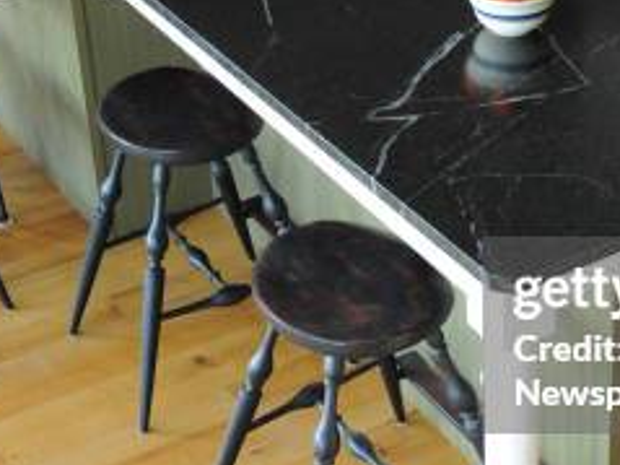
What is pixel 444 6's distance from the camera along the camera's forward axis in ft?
9.60

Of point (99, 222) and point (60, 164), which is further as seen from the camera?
point (60, 164)

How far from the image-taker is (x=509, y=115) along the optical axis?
2565mm

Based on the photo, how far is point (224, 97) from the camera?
323cm

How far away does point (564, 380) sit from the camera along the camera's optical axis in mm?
2610

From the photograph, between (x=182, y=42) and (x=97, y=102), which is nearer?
(x=182, y=42)

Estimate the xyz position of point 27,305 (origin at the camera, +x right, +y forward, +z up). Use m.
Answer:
(-0.68, 3.79, -0.17)

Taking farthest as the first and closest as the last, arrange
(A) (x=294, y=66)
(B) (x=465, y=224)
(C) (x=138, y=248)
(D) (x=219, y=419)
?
1. (C) (x=138, y=248)
2. (D) (x=219, y=419)
3. (A) (x=294, y=66)
4. (B) (x=465, y=224)

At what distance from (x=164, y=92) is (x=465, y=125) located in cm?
93

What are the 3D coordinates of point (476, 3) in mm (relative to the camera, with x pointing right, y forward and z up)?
(292, 2727, 402)

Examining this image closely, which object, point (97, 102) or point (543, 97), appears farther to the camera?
point (97, 102)

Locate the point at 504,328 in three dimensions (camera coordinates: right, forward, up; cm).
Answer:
(31, 247, -15)

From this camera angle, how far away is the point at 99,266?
12.6ft

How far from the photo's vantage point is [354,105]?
2.62 metres

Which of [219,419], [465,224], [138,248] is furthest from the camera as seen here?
[138,248]

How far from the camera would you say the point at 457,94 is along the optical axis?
2635mm

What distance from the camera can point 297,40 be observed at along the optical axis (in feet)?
9.34

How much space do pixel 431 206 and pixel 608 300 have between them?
1.10 ft

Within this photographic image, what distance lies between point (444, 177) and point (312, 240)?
1.35 ft

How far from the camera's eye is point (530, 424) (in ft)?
7.98

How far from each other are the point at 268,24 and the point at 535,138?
65 centimetres

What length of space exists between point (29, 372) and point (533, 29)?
147 cm

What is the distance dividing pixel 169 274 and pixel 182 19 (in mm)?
1036
